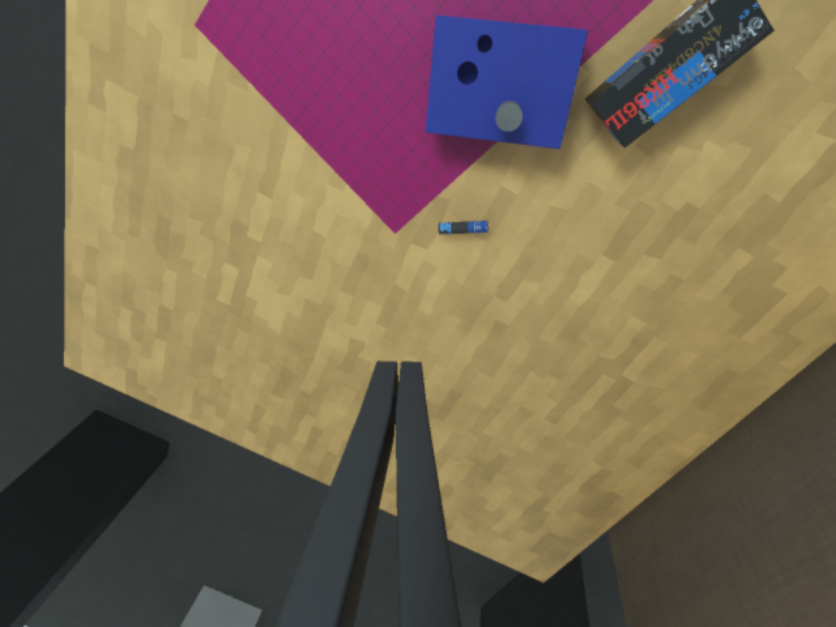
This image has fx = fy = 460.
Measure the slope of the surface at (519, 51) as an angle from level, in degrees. Roughly 0 degrees.
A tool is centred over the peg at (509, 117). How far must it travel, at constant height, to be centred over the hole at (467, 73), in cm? Roughly 4.1 cm.
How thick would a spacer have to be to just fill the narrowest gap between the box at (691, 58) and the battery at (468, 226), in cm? Roughly 11.5 cm.
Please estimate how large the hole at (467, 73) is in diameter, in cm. Roughly 1.5 cm.
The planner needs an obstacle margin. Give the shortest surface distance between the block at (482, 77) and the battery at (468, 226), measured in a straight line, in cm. Roughly 7.1 cm.
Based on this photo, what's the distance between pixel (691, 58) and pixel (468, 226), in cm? Roughly 19.1 cm.
